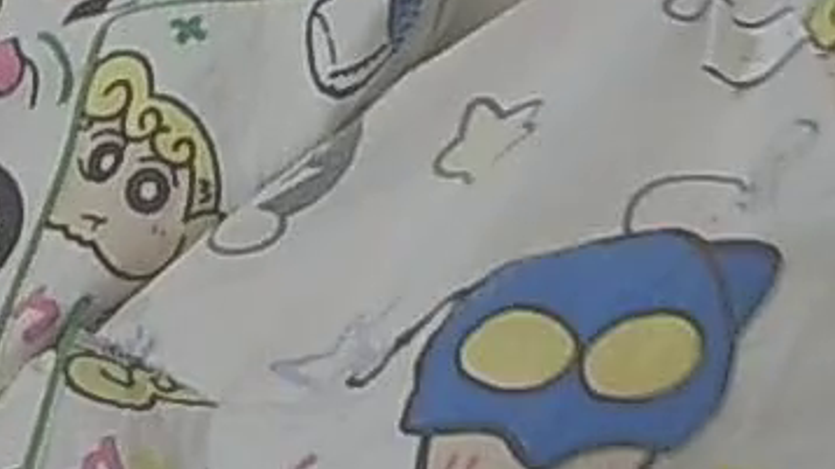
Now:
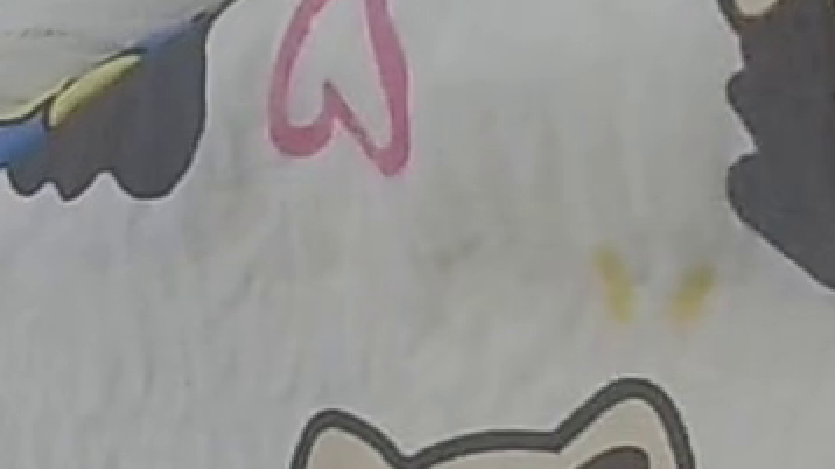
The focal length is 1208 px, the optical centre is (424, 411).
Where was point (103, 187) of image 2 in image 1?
moved
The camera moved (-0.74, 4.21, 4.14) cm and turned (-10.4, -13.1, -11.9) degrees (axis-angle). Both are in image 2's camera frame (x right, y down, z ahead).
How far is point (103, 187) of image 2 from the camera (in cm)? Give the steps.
In image 1: it moved, so can't triangulate
Estimated depth ~ 12.7 cm
